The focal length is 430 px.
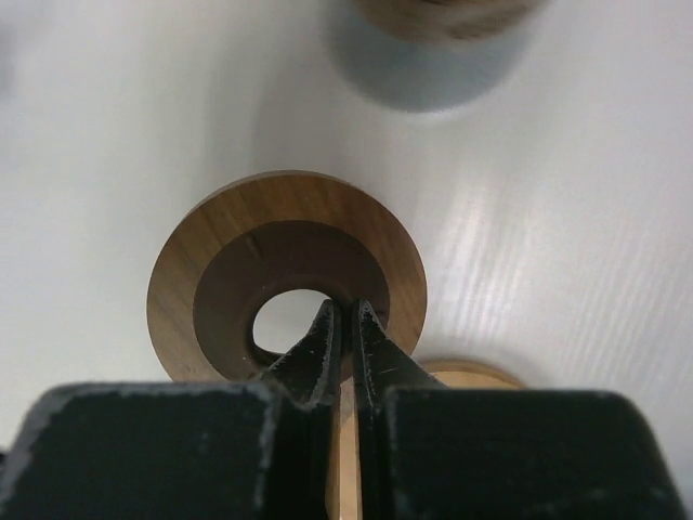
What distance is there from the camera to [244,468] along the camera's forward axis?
0.102ft

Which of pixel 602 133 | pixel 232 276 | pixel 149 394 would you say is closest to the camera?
pixel 149 394

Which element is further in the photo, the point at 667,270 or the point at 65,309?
the point at 65,309

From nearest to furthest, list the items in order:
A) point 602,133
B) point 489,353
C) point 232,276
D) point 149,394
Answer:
point 149,394
point 232,276
point 602,133
point 489,353

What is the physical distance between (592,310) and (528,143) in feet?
0.27

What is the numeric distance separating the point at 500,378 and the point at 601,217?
86mm

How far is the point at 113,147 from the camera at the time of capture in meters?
0.20

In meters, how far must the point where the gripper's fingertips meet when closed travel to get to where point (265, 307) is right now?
0.07

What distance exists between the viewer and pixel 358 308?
134mm

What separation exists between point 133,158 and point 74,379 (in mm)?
126

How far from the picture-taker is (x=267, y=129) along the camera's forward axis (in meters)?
0.19

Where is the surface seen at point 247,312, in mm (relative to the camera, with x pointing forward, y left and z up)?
(145, 33, -19)

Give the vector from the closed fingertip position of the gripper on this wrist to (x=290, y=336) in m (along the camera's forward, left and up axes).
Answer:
(0.063, 0.026, -0.024)

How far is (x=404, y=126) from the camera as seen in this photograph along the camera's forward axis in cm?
18.8

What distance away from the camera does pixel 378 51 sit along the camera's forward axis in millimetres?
183

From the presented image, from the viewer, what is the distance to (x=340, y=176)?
194 mm

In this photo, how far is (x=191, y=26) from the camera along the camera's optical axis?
0.19 m

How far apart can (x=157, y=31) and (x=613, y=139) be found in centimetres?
20.5

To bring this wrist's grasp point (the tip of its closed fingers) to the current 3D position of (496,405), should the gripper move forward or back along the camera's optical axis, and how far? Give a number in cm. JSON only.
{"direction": "back", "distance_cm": 11.6}

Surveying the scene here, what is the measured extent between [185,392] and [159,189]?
19.0 centimetres

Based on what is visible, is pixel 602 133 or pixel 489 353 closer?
pixel 602 133

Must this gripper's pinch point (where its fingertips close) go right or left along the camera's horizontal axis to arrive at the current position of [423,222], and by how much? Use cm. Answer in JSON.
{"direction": "right", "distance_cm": 3.7}

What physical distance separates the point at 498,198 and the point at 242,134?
0.12 meters

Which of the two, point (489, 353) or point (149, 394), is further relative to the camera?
point (489, 353)

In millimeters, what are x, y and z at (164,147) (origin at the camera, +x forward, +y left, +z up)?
(200, 85, 50)

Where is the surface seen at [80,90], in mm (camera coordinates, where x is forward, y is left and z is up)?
(199, 123, 77)

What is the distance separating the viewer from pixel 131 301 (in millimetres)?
217
